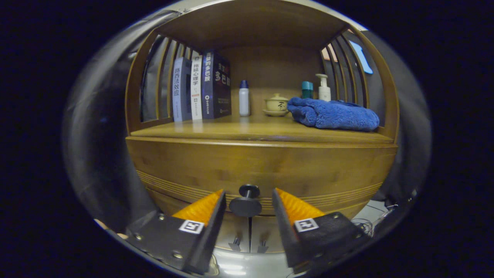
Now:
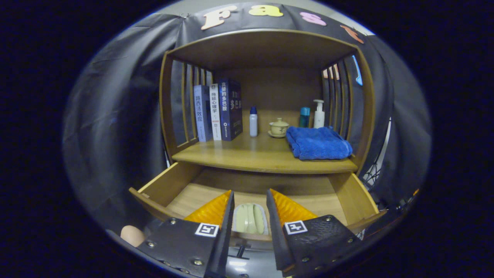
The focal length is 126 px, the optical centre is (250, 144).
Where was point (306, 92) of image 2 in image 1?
[305, 71]
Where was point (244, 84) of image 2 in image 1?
[234, 62]
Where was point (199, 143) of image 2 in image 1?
[174, 122]
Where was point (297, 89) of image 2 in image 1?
[295, 66]
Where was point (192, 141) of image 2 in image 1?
[164, 120]
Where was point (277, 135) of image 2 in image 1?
[275, 111]
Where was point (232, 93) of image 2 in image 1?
[219, 65]
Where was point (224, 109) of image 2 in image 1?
[206, 79]
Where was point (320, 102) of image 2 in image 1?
[324, 76]
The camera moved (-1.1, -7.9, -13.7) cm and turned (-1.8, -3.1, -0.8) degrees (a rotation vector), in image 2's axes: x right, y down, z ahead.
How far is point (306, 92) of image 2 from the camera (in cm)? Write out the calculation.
In image 1: (305, 71)
Lens distortion: too large to triangulate
Depth by eye: about 51.3 cm
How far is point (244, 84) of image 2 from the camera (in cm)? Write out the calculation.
In image 1: (234, 62)
Lens distortion: too large to triangulate
Depth by eye: about 55.7 cm
